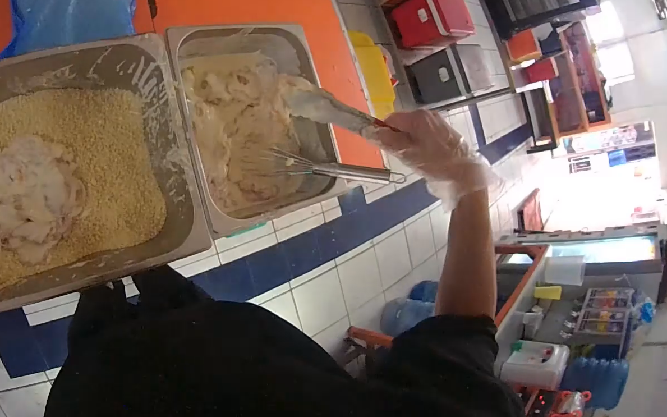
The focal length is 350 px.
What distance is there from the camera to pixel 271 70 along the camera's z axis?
1.981ft

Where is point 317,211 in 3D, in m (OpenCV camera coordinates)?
(-0.077, 0.012, 1.629)

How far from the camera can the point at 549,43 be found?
54.54 inches

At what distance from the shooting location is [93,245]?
0.436 metres

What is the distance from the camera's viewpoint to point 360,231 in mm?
1800

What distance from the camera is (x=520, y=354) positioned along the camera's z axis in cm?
138.0

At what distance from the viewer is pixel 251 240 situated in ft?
4.649

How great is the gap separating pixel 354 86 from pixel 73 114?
2.039 feet

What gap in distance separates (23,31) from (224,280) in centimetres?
117.1

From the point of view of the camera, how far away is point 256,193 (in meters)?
0.589

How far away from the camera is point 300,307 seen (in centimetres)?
153.3

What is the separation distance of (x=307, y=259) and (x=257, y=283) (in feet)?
0.906

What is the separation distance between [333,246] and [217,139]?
118.5 cm

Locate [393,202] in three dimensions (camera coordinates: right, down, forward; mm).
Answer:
(345, -32, 1968)

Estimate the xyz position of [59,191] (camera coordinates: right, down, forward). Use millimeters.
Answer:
(-386, -15, 381)

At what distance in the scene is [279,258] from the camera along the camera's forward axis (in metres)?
1.517

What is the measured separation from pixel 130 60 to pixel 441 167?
1.452 ft
